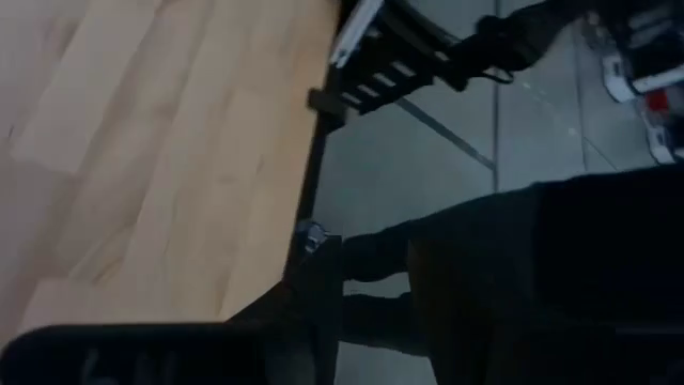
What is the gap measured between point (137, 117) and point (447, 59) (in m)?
0.51

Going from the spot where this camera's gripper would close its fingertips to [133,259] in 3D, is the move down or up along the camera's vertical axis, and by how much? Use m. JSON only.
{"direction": "down", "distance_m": 0.036}

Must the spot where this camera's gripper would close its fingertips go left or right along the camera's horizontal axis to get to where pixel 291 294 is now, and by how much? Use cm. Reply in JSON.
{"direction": "left", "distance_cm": 2.1}

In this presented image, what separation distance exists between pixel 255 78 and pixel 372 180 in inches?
49.55

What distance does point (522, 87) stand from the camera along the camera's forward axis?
2771mm

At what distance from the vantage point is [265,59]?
418 millimetres

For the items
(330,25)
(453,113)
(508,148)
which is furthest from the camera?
(508,148)

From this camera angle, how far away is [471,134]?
85.53 inches

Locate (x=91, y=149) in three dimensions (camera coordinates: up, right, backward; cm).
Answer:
(3.9, -21.2, -28.8)

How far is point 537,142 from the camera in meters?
2.75

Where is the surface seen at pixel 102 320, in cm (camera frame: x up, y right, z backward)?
(-10.0, -19.4, -27.4)

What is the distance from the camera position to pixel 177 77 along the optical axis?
13.56 inches

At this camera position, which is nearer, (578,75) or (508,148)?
(508,148)

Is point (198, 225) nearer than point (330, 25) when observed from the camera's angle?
Yes

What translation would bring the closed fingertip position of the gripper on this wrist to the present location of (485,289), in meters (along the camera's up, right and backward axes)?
(0.000, 0.019, 0.039)

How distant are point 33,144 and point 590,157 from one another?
4122 millimetres

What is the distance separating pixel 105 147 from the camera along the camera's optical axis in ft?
0.96

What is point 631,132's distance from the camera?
391.5cm

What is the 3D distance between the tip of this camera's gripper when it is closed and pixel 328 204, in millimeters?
1355

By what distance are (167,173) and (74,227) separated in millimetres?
84

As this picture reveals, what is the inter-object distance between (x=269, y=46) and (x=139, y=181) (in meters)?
0.23

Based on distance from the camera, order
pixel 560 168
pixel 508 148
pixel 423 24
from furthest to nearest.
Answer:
pixel 560 168
pixel 508 148
pixel 423 24

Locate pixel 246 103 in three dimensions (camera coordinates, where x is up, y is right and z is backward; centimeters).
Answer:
(10.4, -11.0, -38.9)

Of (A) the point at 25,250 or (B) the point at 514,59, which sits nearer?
(A) the point at 25,250

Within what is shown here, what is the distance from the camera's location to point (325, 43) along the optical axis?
48.6 centimetres

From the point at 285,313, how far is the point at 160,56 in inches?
14.16

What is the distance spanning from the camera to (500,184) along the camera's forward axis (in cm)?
228.5
